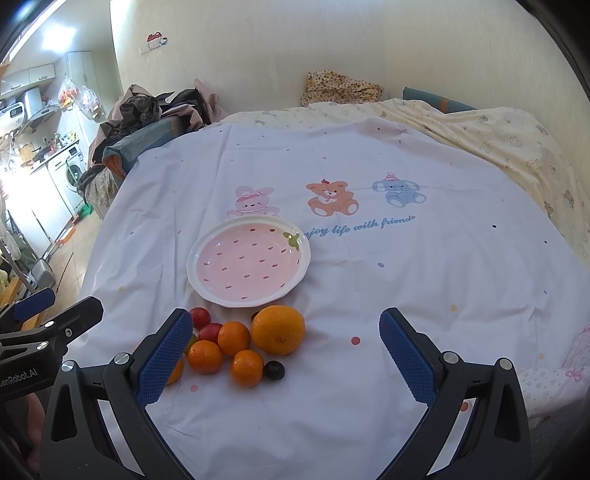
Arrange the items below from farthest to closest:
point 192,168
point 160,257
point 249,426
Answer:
point 192,168, point 160,257, point 249,426

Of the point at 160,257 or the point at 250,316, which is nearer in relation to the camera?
the point at 250,316

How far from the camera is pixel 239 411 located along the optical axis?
0.625 feet

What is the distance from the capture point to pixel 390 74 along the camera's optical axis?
4.079ft

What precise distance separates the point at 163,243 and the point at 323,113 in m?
1.012

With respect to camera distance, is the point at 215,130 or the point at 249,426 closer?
the point at 249,426

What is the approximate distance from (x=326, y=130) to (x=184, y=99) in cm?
92.5

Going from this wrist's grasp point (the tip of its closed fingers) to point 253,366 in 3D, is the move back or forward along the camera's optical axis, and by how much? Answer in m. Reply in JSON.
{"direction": "forward", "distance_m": 0.084}

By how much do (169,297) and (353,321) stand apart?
0.883ft

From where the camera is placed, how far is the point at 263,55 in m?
1.177

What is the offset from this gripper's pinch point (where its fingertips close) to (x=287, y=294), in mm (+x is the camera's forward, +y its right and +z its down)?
(182, 1, 31)

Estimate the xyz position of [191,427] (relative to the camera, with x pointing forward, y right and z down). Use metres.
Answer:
(0.168, -0.101, 0.192)

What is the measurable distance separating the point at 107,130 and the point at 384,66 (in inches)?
74.54

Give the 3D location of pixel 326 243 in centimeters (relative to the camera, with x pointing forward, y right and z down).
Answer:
(37.7, 6.8, -0.4)

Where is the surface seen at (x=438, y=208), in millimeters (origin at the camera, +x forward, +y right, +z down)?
(399, 324, -78)

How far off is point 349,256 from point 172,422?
1.101 feet

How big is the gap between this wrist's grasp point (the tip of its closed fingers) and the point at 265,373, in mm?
142

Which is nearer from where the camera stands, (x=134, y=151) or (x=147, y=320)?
(x=147, y=320)

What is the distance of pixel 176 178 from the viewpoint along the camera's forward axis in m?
0.587

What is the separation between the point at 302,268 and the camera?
1.075 ft

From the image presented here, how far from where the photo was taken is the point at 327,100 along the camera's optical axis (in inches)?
54.66

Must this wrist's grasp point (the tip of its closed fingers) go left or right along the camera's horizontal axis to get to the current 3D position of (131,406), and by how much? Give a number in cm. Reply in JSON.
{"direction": "left", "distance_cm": 4.6}

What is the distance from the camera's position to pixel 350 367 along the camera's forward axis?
216mm

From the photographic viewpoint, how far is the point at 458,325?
22.3 centimetres

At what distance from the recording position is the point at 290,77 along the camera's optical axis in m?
1.309

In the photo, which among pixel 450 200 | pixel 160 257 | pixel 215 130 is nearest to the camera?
pixel 160 257

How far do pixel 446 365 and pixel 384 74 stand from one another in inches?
78.69
